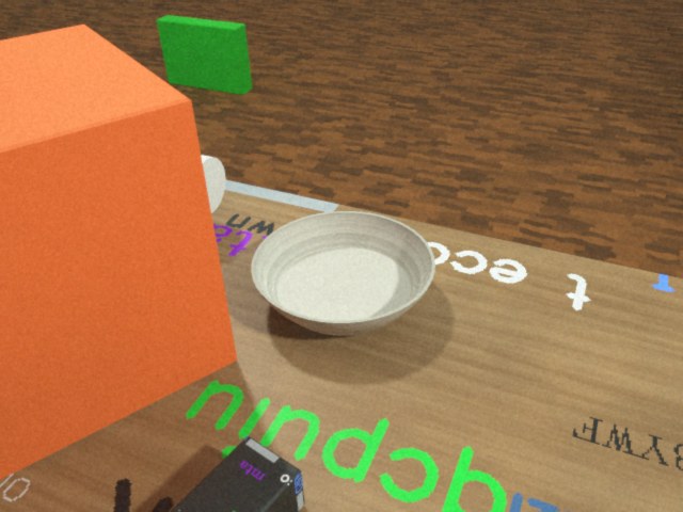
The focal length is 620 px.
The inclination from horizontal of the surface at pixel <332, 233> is 56 degrees.
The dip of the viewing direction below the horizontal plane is 37 degrees.
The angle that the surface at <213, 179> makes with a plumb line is 0 degrees.
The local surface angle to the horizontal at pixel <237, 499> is 0 degrees.
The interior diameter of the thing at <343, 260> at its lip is 78mm.
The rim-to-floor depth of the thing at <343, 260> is 15mm.
